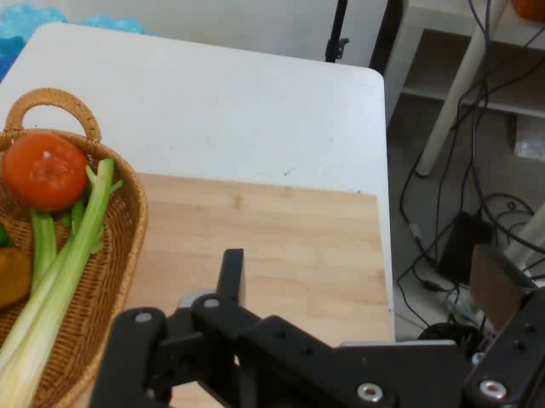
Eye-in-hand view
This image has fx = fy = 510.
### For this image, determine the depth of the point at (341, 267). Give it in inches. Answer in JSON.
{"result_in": 24.7}

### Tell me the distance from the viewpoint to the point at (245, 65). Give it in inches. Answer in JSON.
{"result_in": 35.2}

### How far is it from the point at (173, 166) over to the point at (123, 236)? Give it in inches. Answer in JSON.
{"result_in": 6.2}

